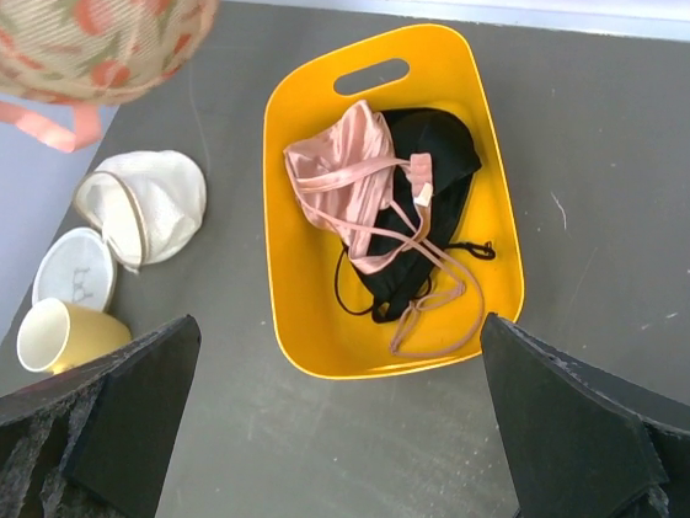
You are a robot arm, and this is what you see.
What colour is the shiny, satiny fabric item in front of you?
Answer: The shiny fabric item is pink.
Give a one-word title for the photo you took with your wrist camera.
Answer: Sorting
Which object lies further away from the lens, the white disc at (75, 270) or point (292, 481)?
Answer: From the camera's viewpoint, the farther of the white disc at (75, 270) and point (292, 481) is the white disc at (75, 270).
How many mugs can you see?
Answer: Just one mug
